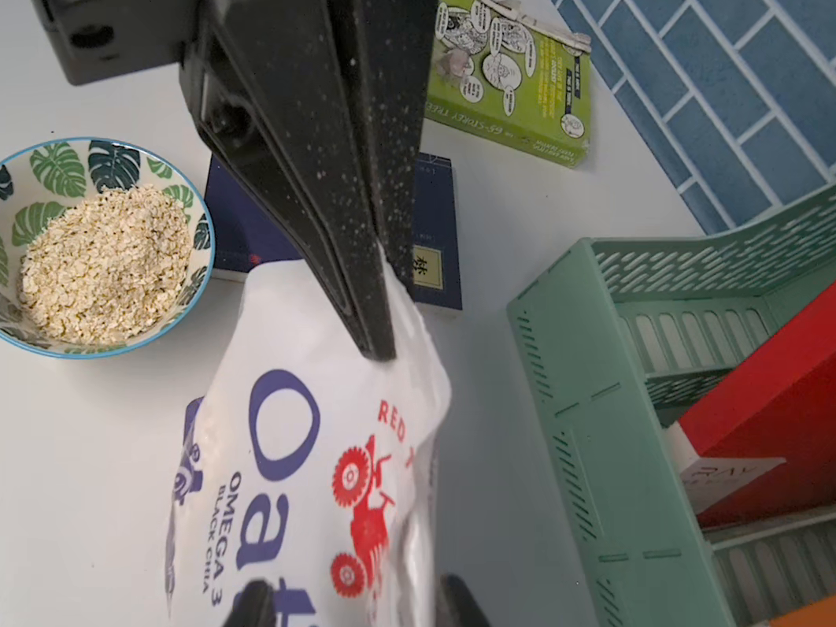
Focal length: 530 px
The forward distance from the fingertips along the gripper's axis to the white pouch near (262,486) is 35 mm.
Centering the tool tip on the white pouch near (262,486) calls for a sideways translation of 20 mm left.
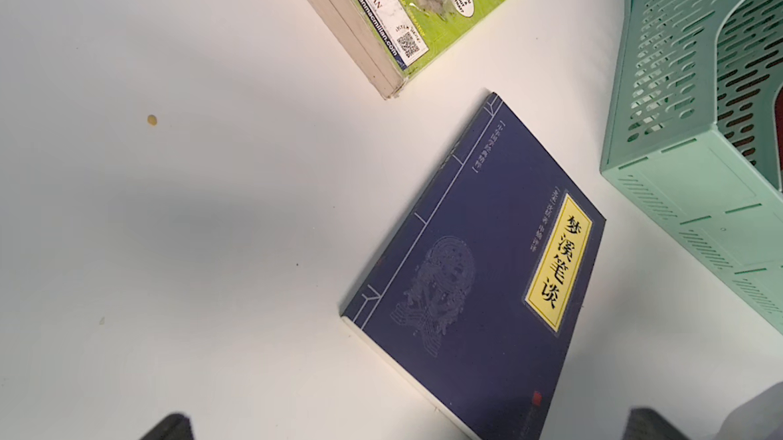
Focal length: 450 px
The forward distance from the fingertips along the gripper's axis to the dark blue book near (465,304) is 133 mm.
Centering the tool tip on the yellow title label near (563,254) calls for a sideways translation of 106 mm right.
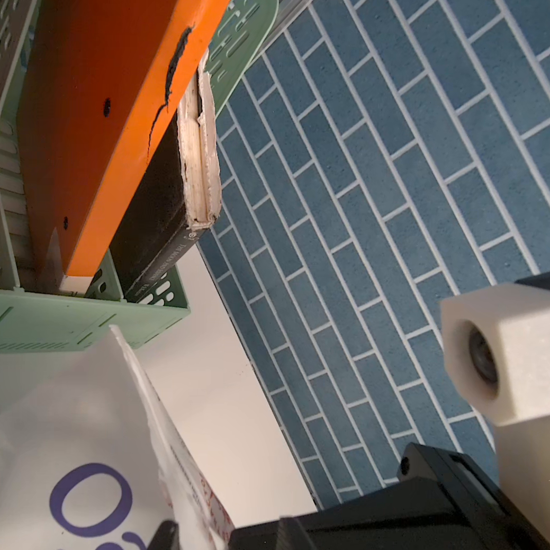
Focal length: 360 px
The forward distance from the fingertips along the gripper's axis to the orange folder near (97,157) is 139 mm.
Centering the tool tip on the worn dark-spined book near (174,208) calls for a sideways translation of 31 mm left.
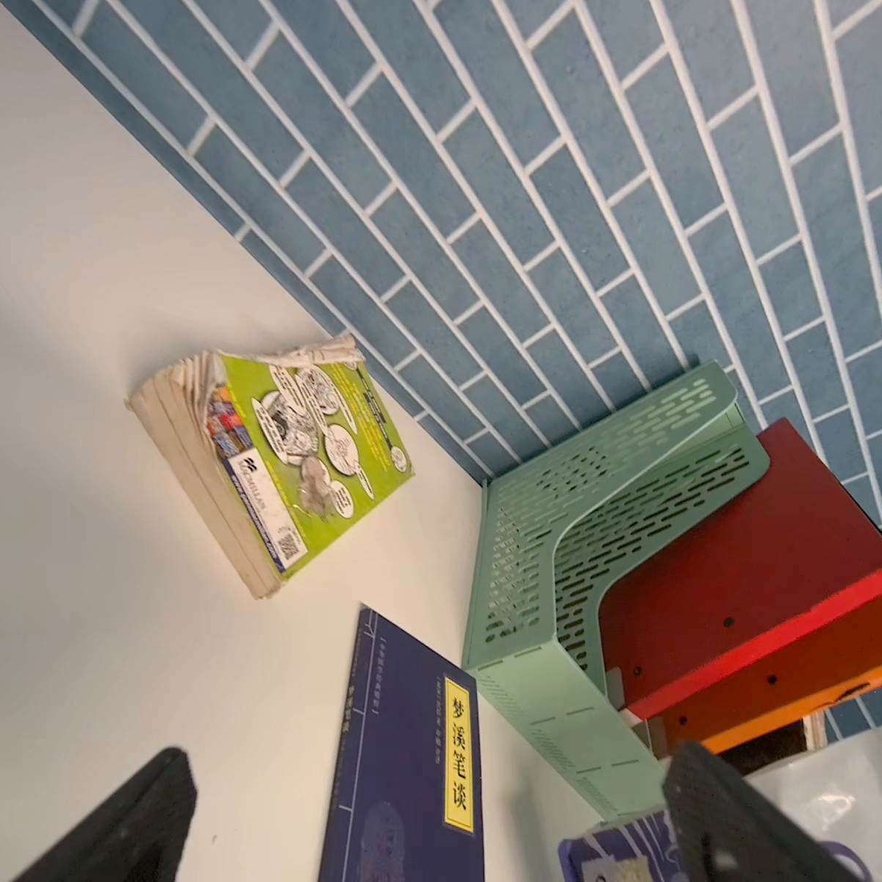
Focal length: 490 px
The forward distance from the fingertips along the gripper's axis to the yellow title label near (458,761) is 169 mm.
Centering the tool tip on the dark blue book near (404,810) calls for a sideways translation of 15 mm left.
